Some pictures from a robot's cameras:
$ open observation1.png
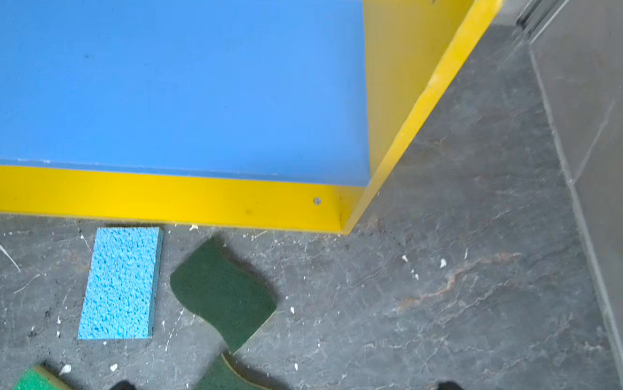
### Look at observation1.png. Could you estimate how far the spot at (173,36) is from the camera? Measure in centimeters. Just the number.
31.4

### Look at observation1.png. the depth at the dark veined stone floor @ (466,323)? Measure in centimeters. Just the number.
37.9

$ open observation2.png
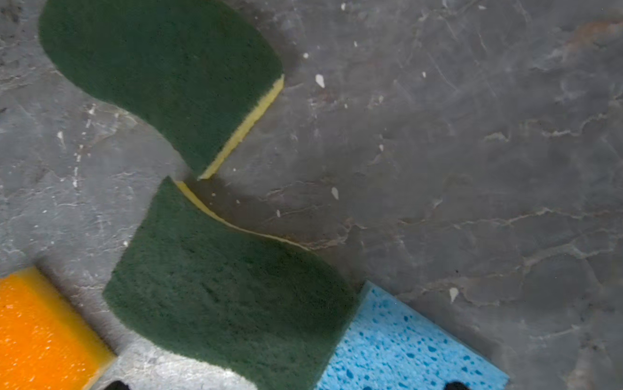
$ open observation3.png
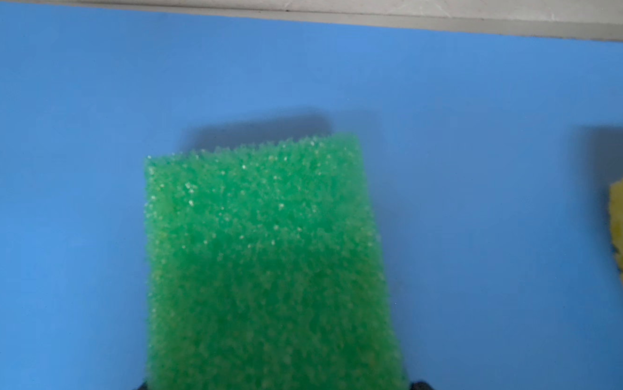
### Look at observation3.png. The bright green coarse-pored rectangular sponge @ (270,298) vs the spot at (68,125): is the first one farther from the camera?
nope

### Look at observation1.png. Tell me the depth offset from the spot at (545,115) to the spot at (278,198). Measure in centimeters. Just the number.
-10.3

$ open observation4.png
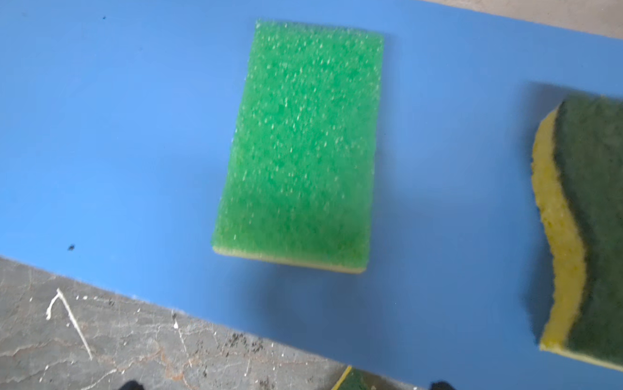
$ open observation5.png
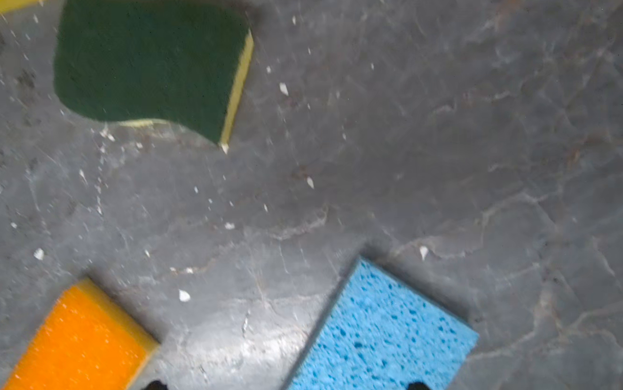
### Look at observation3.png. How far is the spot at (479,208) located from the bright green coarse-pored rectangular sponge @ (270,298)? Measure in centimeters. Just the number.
8.4

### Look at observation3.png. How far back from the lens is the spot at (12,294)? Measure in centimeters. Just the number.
9.6

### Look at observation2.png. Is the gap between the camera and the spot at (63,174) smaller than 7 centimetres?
nope

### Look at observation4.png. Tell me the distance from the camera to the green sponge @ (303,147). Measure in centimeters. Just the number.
14.7

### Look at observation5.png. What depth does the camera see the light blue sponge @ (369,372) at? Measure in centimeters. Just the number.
18.4

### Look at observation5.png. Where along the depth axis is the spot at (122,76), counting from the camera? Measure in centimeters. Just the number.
18.3

